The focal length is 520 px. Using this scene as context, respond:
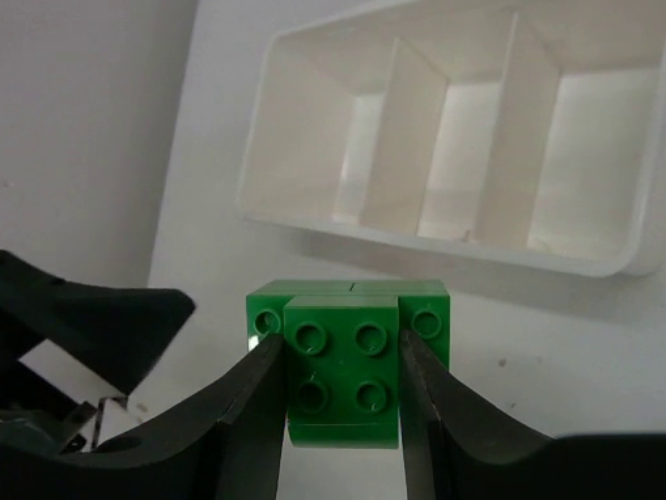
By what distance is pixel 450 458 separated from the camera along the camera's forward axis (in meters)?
0.06

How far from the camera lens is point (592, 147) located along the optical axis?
0.29 m

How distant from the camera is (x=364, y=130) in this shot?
17.31 inches

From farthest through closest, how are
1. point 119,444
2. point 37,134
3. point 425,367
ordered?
point 37,134
point 425,367
point 119,444

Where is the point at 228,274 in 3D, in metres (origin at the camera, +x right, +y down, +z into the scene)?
(-0.112, 0.026, 0.564)

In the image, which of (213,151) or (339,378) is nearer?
(339,378)

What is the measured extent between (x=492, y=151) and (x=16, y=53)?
621 mm

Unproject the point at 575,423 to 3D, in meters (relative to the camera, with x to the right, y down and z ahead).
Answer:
(0.137, 0.098, 0.280)

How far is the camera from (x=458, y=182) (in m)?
0.36

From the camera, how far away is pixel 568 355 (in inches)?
11.35

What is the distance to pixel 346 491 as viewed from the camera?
0.40 metres

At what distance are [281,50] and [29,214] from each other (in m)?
0.45

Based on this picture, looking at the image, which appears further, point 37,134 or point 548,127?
point 37,134

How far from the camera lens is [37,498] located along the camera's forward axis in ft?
0.13

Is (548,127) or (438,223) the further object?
(438,223)

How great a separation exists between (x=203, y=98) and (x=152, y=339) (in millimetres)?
487

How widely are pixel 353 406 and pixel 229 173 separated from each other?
48.4 cm

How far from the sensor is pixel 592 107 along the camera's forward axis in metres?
0.30

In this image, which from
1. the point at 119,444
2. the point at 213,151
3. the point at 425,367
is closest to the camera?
the point at 119,444

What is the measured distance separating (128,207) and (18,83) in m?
0.20

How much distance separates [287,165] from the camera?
0.42 metres

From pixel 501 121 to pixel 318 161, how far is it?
0.627ft

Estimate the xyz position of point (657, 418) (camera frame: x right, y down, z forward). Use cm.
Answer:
(16.6, 8.6, 25.0)
